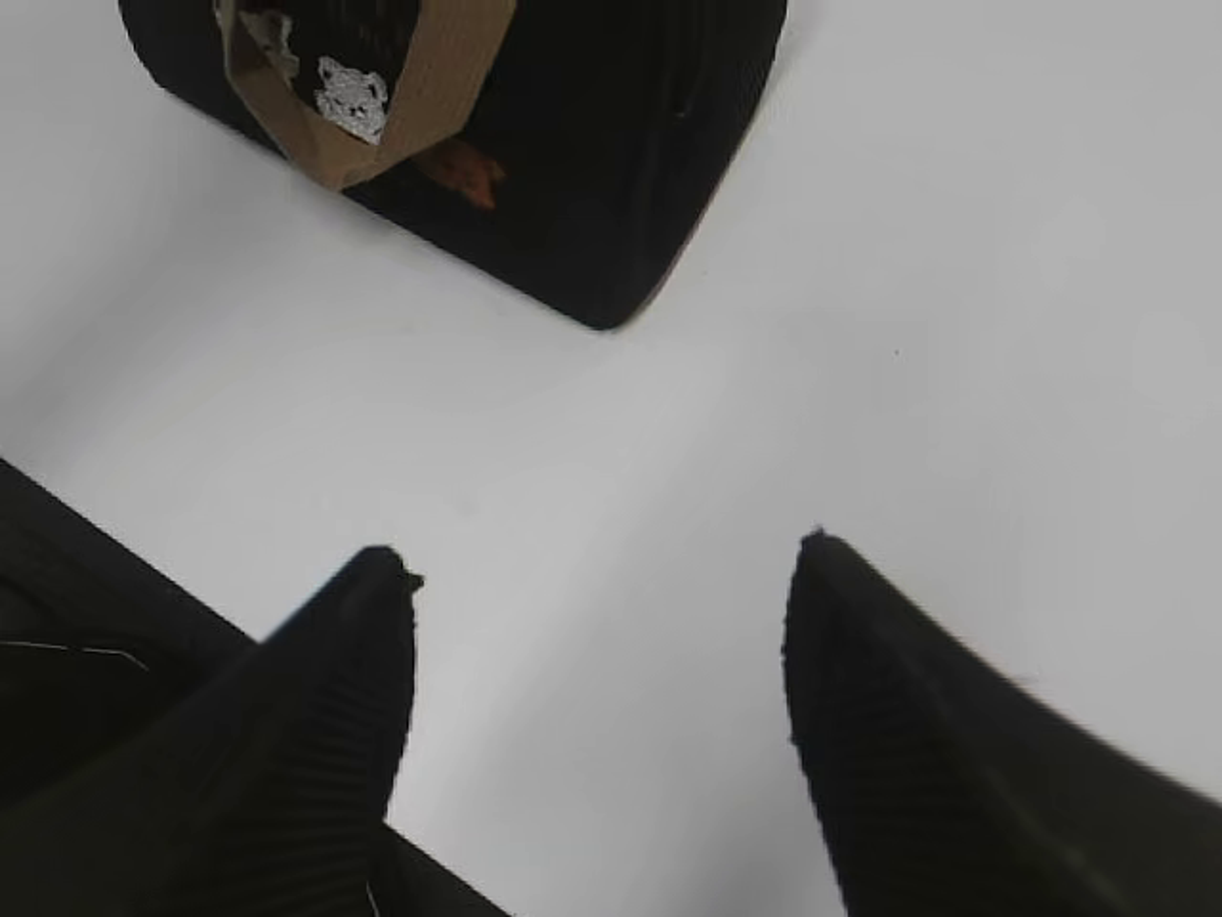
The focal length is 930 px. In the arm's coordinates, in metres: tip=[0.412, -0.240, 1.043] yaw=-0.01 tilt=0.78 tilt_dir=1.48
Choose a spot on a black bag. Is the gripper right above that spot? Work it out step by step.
Black bag: at (579, 176)
Where the gripper would land: (536, 721)
Gap right in the picture: about 0.007 m
Gap up in the picture: about 0.171 m
Picture right, in the arm's axes = (cos(yaw), sin(yaw)) = (cos(-0.01), sin(-0.01)) = (1.000, -0.010)
Picture up, in the arm's axes = (-sin(yaw), cos(yaw)) = (0.010, 1.000)
Move = gap right * picture right + gap up * picture up = 0.007 * (1.000, -0.010) + 0.171 * (0.010, 1.000) = (0.009, 0.171) m
Goal = tip + move = (0.412, -0.240) + (0.009, 0.171) = (0.421, -0.069) m
Length of the move = sqrt(0.009^2 + 0.171^2) = 0.171 m
Lined up (within 0.02 m)? 0.171 >= 0.02, so no
